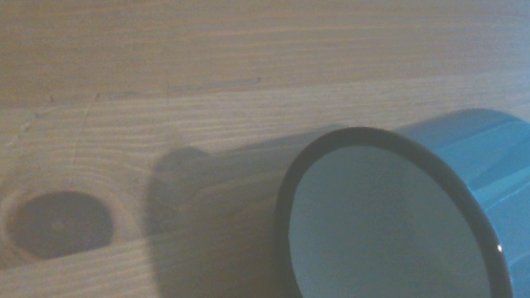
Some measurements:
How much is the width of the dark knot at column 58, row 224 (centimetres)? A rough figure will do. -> 2
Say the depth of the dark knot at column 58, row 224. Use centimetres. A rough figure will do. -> 20
